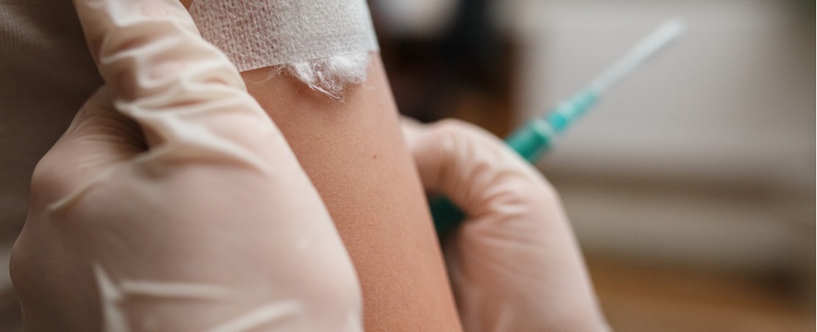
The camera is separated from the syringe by twenty-eight centimetres.
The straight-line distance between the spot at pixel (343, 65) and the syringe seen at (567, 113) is ten centimetres.
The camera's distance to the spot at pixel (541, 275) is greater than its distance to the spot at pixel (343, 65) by five centimetres.
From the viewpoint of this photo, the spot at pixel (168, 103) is nineteen centimetres away.
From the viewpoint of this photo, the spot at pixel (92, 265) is eighteen centimetres away.
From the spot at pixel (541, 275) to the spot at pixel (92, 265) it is thirteen centimetres.
